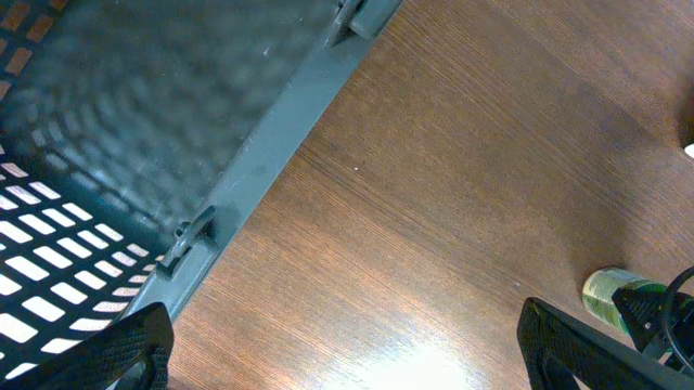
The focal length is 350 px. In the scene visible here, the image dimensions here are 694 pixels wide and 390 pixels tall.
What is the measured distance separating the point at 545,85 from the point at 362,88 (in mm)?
218

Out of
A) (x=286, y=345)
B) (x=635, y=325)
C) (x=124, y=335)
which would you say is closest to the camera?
(x=124, y=335)

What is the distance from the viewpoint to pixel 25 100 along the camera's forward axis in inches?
13.55

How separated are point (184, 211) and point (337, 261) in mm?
177

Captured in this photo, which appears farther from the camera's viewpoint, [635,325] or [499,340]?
[499,340]

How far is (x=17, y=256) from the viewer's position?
254mm

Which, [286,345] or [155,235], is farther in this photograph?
[286,345]

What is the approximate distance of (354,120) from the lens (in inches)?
15.79

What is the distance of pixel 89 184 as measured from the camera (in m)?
0.36

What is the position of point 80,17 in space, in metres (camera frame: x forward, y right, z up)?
(0.343, -0.263, 0.175)

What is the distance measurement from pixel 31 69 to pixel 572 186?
1.964 ft

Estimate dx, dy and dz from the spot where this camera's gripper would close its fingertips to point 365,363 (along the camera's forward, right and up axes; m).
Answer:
(0.335, 0.023, -0.172)

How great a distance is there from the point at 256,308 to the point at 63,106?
0.29 meters

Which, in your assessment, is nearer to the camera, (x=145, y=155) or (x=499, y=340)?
(x=145, y=155)

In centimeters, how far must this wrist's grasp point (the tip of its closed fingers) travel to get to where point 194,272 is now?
15.7

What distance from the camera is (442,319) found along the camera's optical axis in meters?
0.43

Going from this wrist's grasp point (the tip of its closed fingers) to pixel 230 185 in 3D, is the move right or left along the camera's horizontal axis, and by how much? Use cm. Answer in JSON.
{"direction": "left", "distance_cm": 7.6}

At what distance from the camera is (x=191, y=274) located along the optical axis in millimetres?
219

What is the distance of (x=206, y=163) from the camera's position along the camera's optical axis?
0.36m

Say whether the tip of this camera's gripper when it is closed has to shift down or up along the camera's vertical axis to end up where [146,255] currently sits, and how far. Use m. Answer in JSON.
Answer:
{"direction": "down", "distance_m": 0.026}

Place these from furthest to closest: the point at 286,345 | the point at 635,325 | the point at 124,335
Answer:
1. the point at 286,345
2. the point at 635,325
3. the point at 124,335

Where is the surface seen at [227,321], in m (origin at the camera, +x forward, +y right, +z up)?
(0.413, -0.143, -0.148)

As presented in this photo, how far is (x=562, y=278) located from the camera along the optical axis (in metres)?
0.44

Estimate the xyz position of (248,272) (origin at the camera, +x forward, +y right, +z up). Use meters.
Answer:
(0.409, -0.116, -0.089)

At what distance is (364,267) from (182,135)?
0.809 feet

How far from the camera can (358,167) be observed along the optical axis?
1.334ft

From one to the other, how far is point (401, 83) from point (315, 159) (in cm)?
13.1
